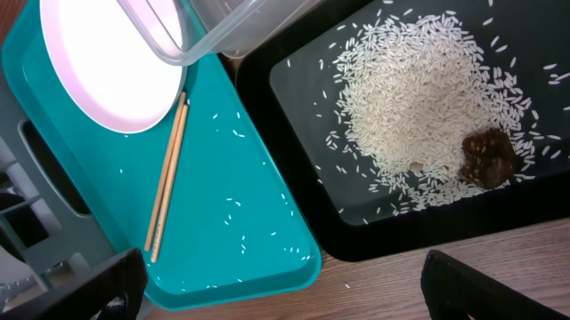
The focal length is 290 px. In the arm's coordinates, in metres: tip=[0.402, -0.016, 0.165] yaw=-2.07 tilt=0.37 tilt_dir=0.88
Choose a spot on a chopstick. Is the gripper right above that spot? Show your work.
Chopstick: at (183, 94)
Spot straight below the gripper: (354, 135)
Error right in the picture ≈ -0.172 m
Error up in the picture ≈ 0.025 m
Picture right, in the arm's axes = (cos(yaw), sin(yaw)) = (cos(-2.07), sin(-2.07)) = (-0.479, -0.878)
Picture up, in the arm's axes = (-sin(yaw), cos(yaw)) = (0.878, -0.479)
Move = error right * picture right + error up * picture up = -0.172 * (-0.479, -0.878) + 0.025 * (0.878, -0.479) = (0.104, 0.139) m
Target = tip + move = (0.402, -0.016) + (0.104, 0.139) = (0.506, 0.123) m
Length of the move = sqrt(0.104^2 + 0.139^2) = 0.174 m
Lined up (within 0.02 m)? 0.174 >= 0.02, so no
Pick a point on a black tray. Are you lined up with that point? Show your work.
Black tray: at (523, 204)
Spot straight below the gripper: (354, 135)
Error right in the picture ≈ 0.124 m
Error up in the picture ≈ -0.036 m
Picture right, in the arm's axes = (cos(yaw), sin(yaw)) = (cos(-2.07), sin(-2.07)) = (-0.479, -0.878)
Picture up, in the arm's axes = (-sin(yaw), cos(yaw)) = (0.878, -0.479)
Move = error right * picture right + error up * picture up = 0.124 * (-0.479, -0.878) + (-0.036) * (0.878, -0.479) = (-0.091, -0.092) m
Target = tip + move = (0.402, -0.016) + (-0.091, -0.092) = (0.311, -0.108) m
Length of the move = sqrt((-0.091)^2 + (-0.092)^2) = 0.129 m
Lined up (within 0.02 m)? 0.129 >= 0.02, so no
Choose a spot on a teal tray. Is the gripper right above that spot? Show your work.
Teal tray: at (202, 275)
Spot straight below the gripper: (354, 135)
Error right in the picture ≈ -0.176 m
Error up in the picture ≈ -0.209 m
Picture right, in the arm's axes = (cos(yaw), sin(yaw)) = (cos(-2.07), sin(-2.07)) = (-0.479, -0.878)
Picture up, in the arm's axes = (-sin(yaw), cos(yaw)) = (0.878, -0.479)
Move = error right * picture right + error up * picture up = -0.176 * (-0.479, -0.878) + (-0.209) * (0.878, -0.479) = (-0.099, 0.255) m
Target = tip + move = (0.402, -0.016) + (-0.099, 0.255) = (0.303, 0.239) m
Length of the move = sqrt((-0.099)^2 + 0.255^2) = 0.274 m
Lined up (within 0.02 m)? 0.274 >= 0.02, so no
